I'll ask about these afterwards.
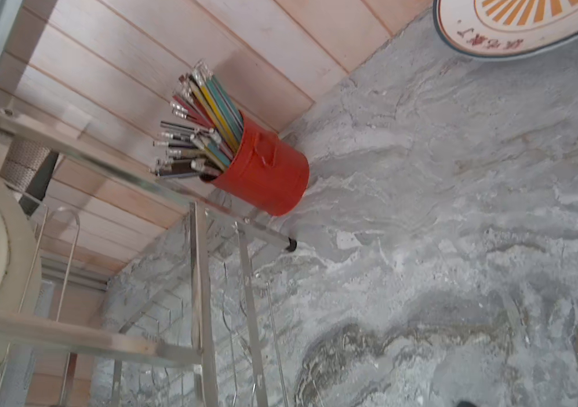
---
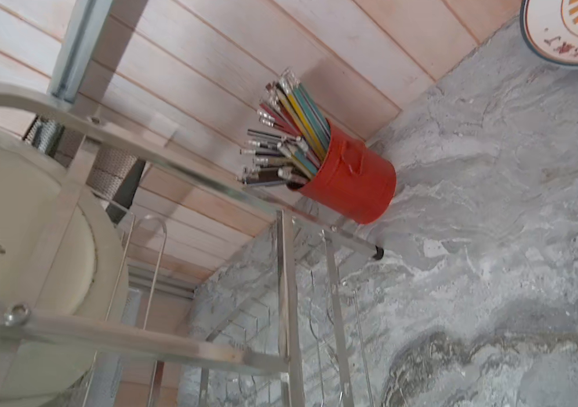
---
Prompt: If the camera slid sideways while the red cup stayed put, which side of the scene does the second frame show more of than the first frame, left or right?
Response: left

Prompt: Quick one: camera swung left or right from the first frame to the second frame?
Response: left

